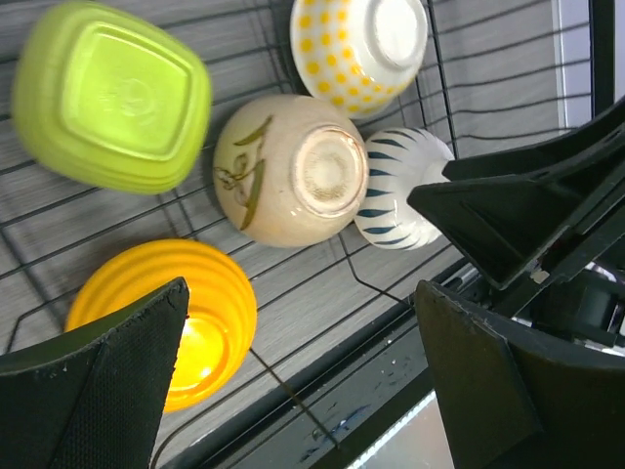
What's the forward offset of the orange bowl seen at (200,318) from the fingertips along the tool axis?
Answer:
approximately 29 mm
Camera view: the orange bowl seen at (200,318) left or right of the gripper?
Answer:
left
